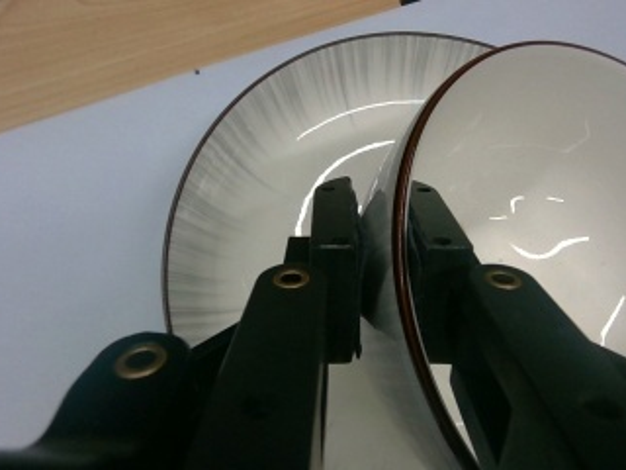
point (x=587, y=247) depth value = 5.0 inches.
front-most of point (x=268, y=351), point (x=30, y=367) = Point (x=268, y=351).
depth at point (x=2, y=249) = 6.5 inches.
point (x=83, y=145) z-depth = 7.1 inches.
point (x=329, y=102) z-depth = 6.7 inches.
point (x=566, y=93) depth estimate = 4.0 inches.
